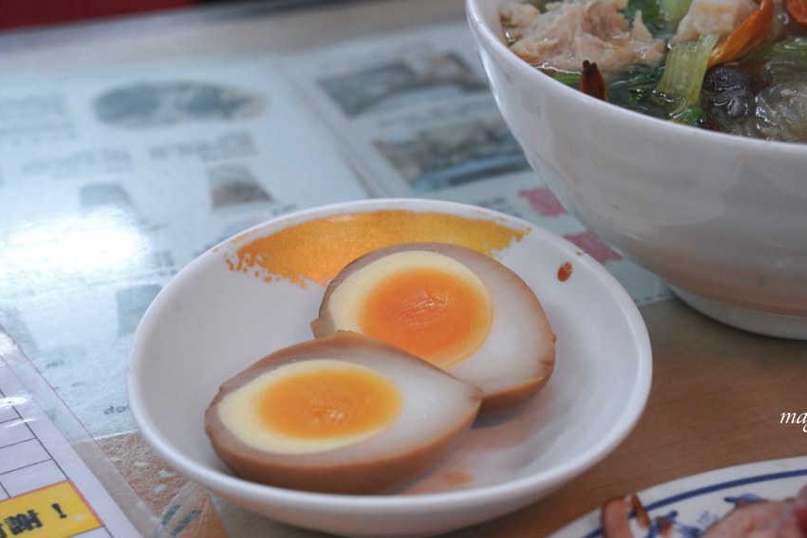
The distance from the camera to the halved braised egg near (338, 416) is 0.258 m.
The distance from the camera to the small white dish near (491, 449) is 0.278 m.
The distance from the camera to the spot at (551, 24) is 0.324 m.
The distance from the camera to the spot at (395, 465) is 0.251 m.
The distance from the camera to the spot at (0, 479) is 0.275 m.
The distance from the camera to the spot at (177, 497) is 0.276 m.
